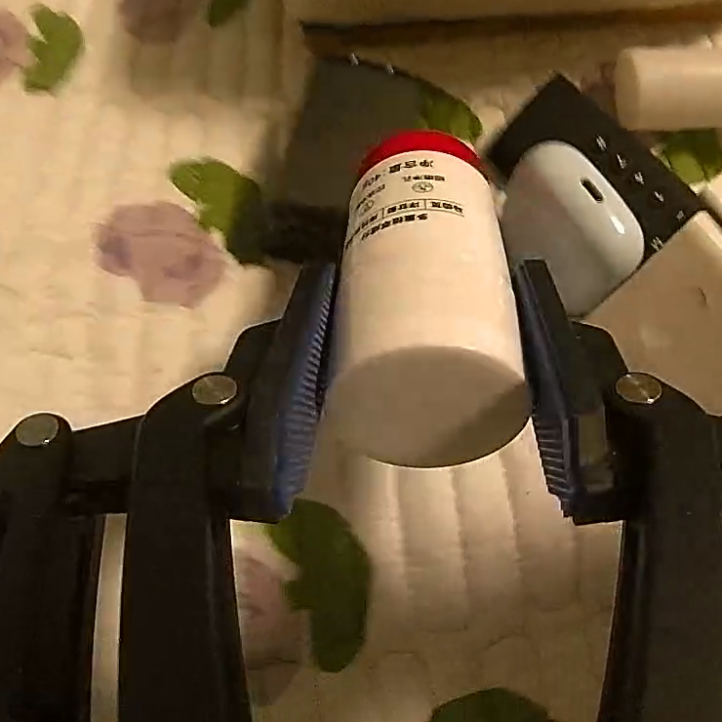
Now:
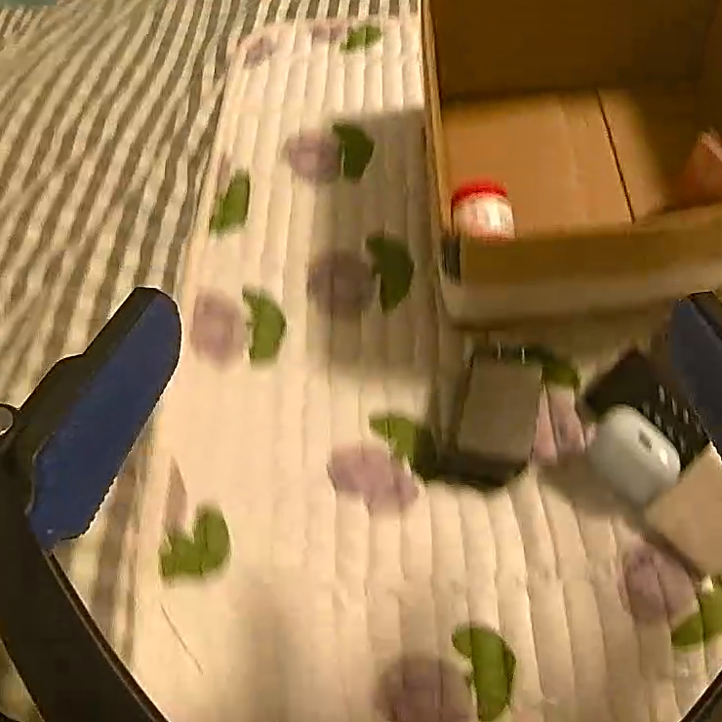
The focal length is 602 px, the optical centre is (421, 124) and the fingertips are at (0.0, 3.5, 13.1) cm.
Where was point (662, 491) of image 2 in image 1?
[612, 278]
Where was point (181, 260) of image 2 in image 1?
out of view
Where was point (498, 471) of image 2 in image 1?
[334, 233]
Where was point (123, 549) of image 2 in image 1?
out of view
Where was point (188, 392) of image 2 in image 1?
out of view
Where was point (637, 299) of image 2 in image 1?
out of view
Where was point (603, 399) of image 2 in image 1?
[515, 146]
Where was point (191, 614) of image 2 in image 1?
out of view
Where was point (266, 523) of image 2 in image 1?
out of view
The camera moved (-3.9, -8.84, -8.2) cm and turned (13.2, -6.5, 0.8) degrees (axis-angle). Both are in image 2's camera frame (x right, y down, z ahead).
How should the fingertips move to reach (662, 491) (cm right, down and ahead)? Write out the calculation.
Same point in image 1: (612, 278)
Lens distortion: too large to triangulate
Estimated depth ~ 22.3 cm
Right of the camera ~ 11.1 cm
Down from the camera ~ 16.9 cm
From the fingertips = (right, down, depth) - fingertips = (11.1, 16.9, 22.3) - (0.0, 3.5, 13.1) = (11.1, 13.4, 9.2) cm
Is that point where the fingertips would close? no
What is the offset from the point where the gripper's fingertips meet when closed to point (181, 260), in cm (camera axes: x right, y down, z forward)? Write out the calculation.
Same point in image 1: out of view, so can't triangulate
Estimated depth ~ 31.8 cm
Right of the camera ~ -13.6 cm
Down from the camera ~ 7.7 cm
From the fingertips = (right, down, depth) - fingertips = (-13.6, 7.7, 31.8) - (0.0, 3.5, 13.1) = (-13.6, 4.2, 18.7) cm
Is that point where the fingertips would close? no
